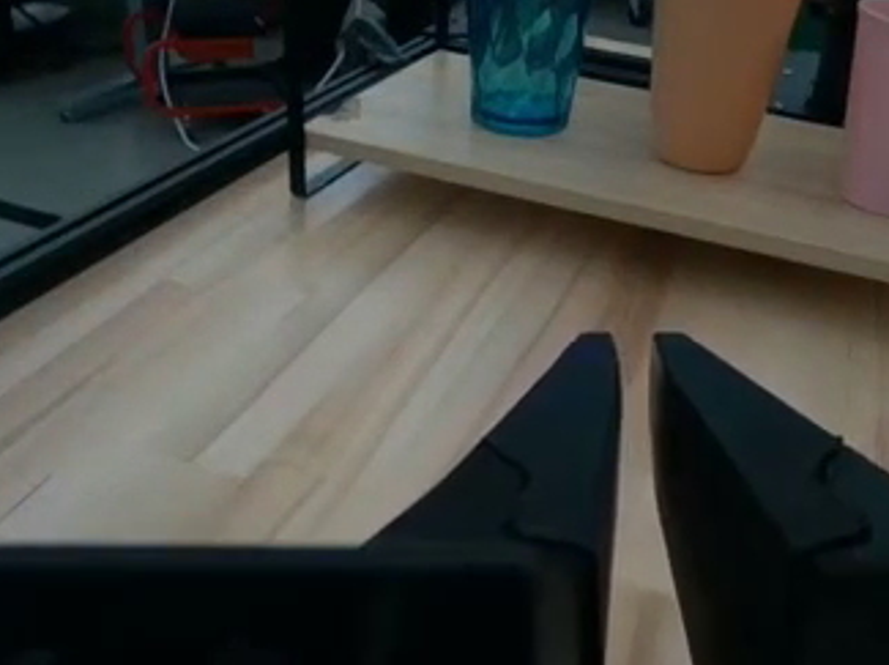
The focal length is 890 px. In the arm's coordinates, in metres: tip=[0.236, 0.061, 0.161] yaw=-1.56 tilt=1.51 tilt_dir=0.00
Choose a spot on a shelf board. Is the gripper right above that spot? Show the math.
Shelf board: pixel (770, 209)
Where the gripper would land: below the picture
Error right in the picture ≈ 0.113 m
Error up in the picture ≈ 0.358 m
Picture right, in the arm's axes = (cos(yaw), sin(yaw)) = (cos(-1.56), sin(-1.56)) = (0.011, -1.000)
Picture up, in the arm's axes = (-sin(yaw), cos(yaw)) = (1.000, 0.011)
Move = error right × picture right + error up × picture up = 0.113 × (0.011, -1.000) + 0.358 × (1.000, 0.011) = (0.359, -0.109) m
New position = tip + move = (0.236, 0.061) + (0.359, -0.109) = (0.595, -0.048) m
Distance to move = √(0.359² + (-0.109)²) = 0.375 m
Lined up (within 0.02 m)? 0.375 ≥ 0.02, so no
